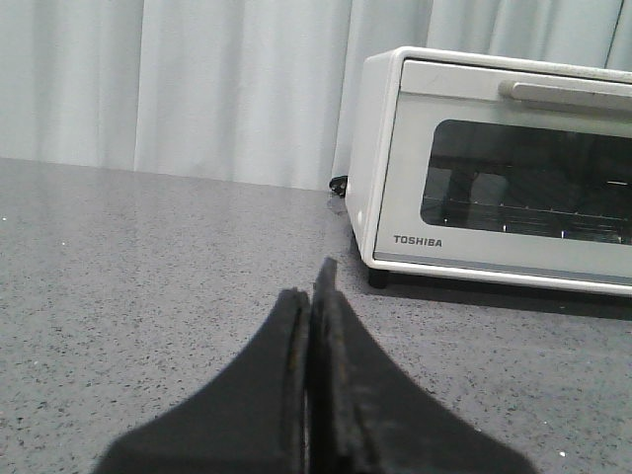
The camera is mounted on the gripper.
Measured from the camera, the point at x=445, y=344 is 356 mm away.
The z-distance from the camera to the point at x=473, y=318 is 402 mm.
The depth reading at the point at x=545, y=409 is 293 mm.
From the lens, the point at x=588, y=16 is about 736 mm away.
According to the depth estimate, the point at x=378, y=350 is 90 mm from the camera.
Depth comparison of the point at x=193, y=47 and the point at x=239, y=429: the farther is the point at x=193, y=47.
